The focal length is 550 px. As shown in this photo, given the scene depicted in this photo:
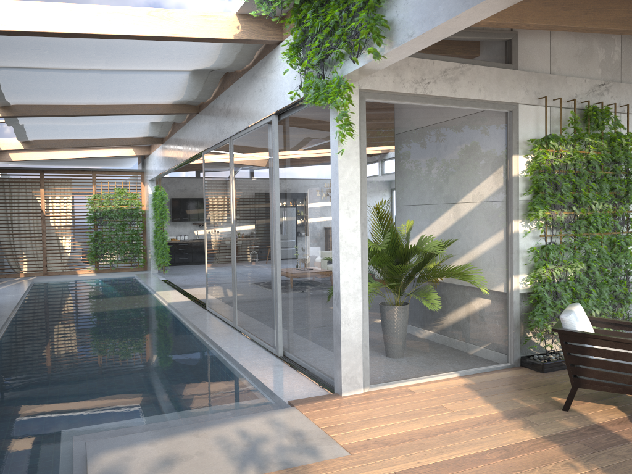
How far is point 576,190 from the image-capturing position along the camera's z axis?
5.59m

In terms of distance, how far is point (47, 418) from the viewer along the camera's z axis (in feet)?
15.0

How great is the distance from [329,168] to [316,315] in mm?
1448

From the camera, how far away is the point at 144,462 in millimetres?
3522

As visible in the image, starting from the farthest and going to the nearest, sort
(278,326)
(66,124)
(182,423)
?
(66,124)
(278,326)
(182,423)

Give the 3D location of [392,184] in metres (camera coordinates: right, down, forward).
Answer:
(0.69, -0.47, 4.94)

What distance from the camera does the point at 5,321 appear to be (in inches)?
343

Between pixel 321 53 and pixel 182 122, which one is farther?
pixel 182 122

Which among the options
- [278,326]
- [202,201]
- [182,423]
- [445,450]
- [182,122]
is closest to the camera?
[445,450]

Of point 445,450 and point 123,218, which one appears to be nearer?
point 445,450

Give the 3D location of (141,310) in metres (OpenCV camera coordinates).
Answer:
(-3.17, 1.33, 9.90)

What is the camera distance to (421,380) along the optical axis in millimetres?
5077

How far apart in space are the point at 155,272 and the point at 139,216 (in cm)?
187

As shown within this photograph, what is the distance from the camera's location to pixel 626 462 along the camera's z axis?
3390 mm

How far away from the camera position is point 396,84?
487cm

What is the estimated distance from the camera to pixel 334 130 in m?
4.71

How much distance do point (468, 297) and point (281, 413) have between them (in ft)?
7.11

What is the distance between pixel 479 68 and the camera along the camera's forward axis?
206 inches

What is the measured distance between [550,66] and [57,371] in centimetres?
618

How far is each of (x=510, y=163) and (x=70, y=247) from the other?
14.7m

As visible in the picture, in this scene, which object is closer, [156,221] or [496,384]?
[496,384]

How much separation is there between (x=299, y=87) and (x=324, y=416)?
2804 mm

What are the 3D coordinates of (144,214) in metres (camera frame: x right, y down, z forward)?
(-5.35, -0.70, 17.03)
